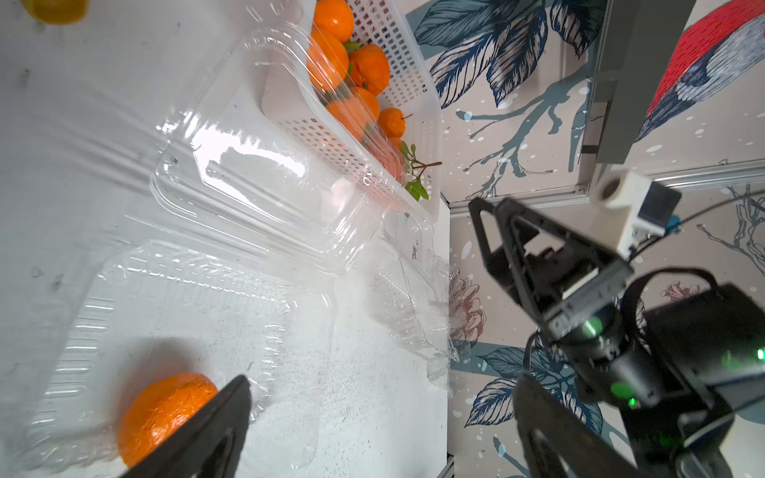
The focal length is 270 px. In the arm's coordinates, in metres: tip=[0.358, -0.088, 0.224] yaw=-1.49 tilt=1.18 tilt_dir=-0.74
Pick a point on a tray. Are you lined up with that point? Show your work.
Tray: at (186, 305)
Where the gripper would land if lowered vertically: (130, 340)
Gap right in the picture ≈ 0.033 m
Gap up in the picture ≈ 0.021 m
Picture right, in the arm's axes = (cos(yaw), sin(yaw)) = (cos(-1.49), sin(-1.49)) = (0.081, -0.997)
Picture up, in the arm's axes = (-sin(yaw), cos(yaw)) = (0.997, 0.081)
Move = gap right × picture right + gap up × picture up = 0.033 × (0.081, -0.997) + 0.021 × (0.997, 0.081) = (0.024, -0.031) m
New position = tip + move = (0.358, -0.088) + (0.024, -0.031) = (0.382, -0.119) m
Distance to move = √(0.024² + (-0.031)²) = 0.039 m
Lined up (within 0.02 m)? 0.039 ≥ 0.02, so no
